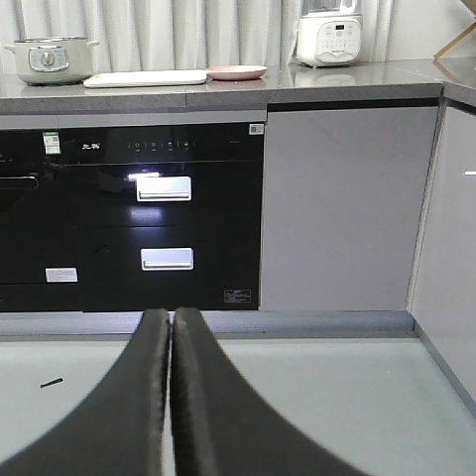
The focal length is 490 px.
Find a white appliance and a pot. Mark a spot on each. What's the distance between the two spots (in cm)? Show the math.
White appliance: pixel (329, 24), depth ≈ 164.5 cm
Pot: pixel (57, 59), depth ≈ 151.6 cm
Gap across the image ≈ 89.1 cm
Depth gap = 164.5 - 151.6 = 12.9 cm
Total distance = √(gap across the image² + depth gap²) = √(89.1² + 12.9²) = 90.0 cm
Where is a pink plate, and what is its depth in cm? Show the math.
Position in the image: (224, 73)
Edge pixels: (207, 72), (264, 72)
Apparent size = 264 - 207 = 57 px
Physical size ≈ 17.4 cm
Distance from the camera = focal length × physical size / apparent size = 490 × 17.4 / 57 = 149.6 cm
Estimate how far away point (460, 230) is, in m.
1.26
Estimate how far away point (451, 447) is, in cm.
117.8
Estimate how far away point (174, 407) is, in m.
0.11
